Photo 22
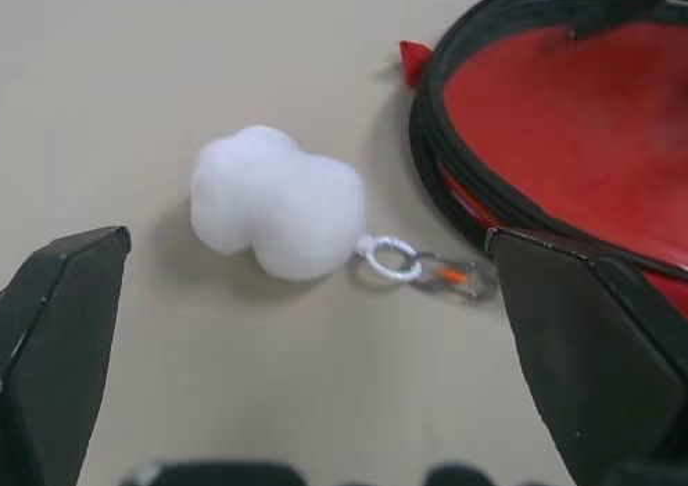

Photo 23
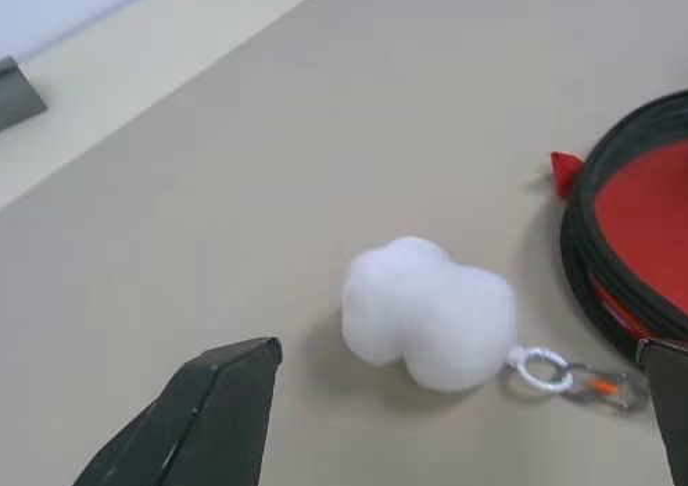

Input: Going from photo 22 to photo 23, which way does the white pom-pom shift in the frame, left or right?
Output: right
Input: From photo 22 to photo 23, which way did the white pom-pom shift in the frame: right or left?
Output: right
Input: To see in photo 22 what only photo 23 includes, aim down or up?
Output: up
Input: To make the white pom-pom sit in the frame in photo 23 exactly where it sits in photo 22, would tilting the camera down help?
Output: yes
